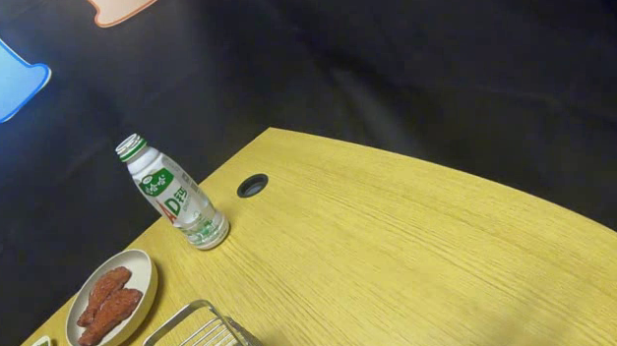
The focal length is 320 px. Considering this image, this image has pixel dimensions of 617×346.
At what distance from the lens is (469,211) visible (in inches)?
11.17

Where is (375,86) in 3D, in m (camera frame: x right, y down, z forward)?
(0.152, -0.219, 0.680)

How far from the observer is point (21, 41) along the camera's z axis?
38.1 centimetres

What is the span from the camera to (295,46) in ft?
2.341

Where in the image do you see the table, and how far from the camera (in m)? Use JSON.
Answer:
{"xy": [430, 285], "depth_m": 0.237}

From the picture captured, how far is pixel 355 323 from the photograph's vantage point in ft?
0.768

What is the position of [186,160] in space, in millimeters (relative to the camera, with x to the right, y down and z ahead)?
(-237, -34, 607)

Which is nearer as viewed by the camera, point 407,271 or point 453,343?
point 453,343

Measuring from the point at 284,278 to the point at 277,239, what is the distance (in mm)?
70

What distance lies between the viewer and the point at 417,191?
13.39 inches

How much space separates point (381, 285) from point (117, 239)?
1.709ft

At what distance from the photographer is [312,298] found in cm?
27.6

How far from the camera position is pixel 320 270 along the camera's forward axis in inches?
11.87

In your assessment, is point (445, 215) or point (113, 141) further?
point (113, 141)

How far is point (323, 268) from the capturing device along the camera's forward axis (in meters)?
0.303

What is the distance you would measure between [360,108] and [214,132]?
1.129 ft

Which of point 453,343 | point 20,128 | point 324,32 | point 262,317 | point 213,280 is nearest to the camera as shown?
point 453,343

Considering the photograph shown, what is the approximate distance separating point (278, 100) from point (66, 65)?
0.452m
